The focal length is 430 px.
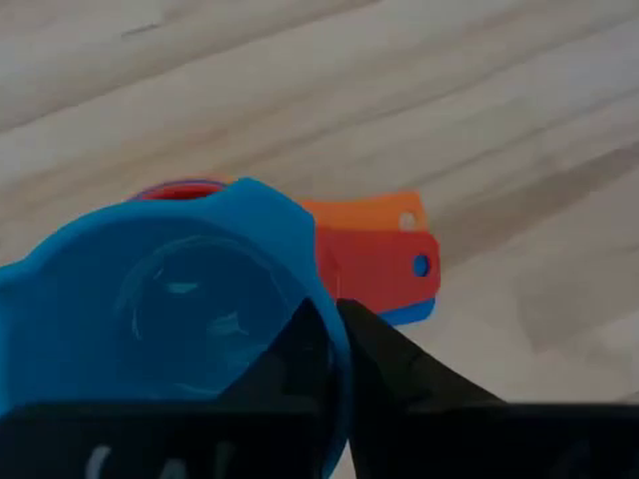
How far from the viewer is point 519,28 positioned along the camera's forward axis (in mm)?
232

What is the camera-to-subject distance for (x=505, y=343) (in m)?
0.24

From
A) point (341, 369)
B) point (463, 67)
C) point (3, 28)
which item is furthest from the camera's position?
point (463, 67)

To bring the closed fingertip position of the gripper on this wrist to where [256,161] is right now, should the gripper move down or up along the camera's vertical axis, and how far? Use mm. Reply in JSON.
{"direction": "up", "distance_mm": 58}

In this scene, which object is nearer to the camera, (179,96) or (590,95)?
(179,96)

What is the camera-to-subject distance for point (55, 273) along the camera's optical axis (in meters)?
0.10

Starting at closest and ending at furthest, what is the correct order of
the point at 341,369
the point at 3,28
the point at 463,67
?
the point at 341,369
the point at 3,28
the point at 463,67

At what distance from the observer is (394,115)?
223mm

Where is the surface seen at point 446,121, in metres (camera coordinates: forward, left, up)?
(0.228, -0.066, 0.061)

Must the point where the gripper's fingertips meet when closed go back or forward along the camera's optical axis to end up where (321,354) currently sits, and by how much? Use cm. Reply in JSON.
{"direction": "back", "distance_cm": 3.7}

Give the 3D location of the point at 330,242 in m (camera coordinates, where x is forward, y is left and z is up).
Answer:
(0.158, -0.004, -0.001)

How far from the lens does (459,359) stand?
24.0cm

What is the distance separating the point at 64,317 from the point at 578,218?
254 millimetres

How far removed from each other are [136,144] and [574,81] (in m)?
0.23

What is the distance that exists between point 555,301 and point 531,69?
127 millimetres

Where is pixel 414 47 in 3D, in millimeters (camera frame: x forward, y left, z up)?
(222, -48, 98)

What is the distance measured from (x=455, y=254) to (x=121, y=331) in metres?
0.17

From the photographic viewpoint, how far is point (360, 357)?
0.251 feet

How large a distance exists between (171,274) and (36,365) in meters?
0.04

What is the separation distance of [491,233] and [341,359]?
0.18 metres

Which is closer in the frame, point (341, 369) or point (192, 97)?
point (341, 369)

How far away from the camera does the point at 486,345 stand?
0.24 meters

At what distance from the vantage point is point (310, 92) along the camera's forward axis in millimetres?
214

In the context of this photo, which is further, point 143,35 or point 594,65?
point 594,65

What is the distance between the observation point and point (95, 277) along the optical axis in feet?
0.37

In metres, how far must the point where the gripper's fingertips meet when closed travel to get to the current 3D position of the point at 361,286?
0.06

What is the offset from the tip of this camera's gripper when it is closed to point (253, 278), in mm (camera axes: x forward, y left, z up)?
(23, 24, 8)
